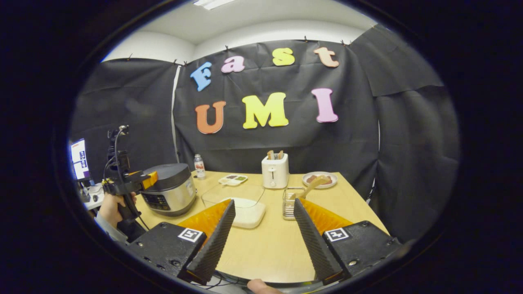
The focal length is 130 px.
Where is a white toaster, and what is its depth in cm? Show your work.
Position in the image: (275, 171)
Opposite edges: (262, 172), (288, 170)
Size in the image = √((288 - 262)² + (172 - 170)²) = 26 px
Physical size ≈ 13.7 cm
Depth = focal length × physical size / size in the image = 130 × 13.7 / 26 = 68.5 cm
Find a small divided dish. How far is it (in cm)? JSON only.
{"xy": [233, 179], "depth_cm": 82.6}
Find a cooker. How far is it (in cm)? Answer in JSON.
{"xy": [169, 192], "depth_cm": 34.7}
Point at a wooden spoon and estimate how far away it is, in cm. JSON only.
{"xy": [311, 185], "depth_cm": 36.1}
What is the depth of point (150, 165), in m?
0.863
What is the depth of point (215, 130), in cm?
104.3
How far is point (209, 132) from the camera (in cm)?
105.2
